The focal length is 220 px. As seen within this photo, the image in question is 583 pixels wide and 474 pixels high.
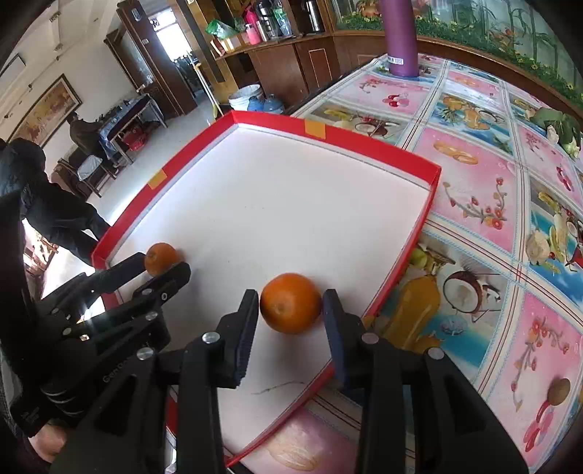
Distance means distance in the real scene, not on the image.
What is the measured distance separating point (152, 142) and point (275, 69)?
2537mm

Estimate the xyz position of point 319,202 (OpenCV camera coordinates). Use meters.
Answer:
(0.025, -0.030, 0.177)

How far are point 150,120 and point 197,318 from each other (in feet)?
13.779

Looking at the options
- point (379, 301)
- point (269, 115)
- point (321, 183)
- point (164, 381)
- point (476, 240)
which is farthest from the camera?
point (269, 115)

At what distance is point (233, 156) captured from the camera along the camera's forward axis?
0.783 feet

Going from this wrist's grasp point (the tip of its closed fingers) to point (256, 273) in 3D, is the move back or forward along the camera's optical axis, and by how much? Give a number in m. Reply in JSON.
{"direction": "forward", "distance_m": 0.028}

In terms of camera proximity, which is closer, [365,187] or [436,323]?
[436,323]

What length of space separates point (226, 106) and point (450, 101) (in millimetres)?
2261

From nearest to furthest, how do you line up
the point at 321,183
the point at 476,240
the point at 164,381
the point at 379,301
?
1. the point at 164,381
2. the point at 379,301
3. the point at 476,240
4. the point at 321,183

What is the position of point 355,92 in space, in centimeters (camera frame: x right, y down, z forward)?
(10.3, -23.0, 28.2)

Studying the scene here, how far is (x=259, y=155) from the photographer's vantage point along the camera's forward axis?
8.97 inches

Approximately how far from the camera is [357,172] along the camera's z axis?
0.184m

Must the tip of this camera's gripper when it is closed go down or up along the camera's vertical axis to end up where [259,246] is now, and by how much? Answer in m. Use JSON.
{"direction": "up", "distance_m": 0.032}

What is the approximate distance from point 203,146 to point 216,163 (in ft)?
0.133

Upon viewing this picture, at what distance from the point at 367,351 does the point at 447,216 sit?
0.454 ft

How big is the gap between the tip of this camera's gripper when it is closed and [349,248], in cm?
5.5

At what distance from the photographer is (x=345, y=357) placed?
7.1 cm

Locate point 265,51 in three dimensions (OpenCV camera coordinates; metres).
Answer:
(-0.154, -1.242, 1.084)

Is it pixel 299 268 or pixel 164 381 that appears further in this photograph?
pixel 299 268

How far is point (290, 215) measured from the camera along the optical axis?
0.582 feet

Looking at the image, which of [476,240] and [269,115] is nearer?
[476,240]

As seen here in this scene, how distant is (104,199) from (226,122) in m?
3.286

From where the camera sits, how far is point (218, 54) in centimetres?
128.8

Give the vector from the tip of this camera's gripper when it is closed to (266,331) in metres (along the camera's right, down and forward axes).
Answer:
(-0.016, 0.022, 0.006)

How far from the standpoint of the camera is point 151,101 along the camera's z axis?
2.465 m

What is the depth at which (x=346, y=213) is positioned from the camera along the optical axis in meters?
0.166

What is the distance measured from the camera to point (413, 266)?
5.38 inches
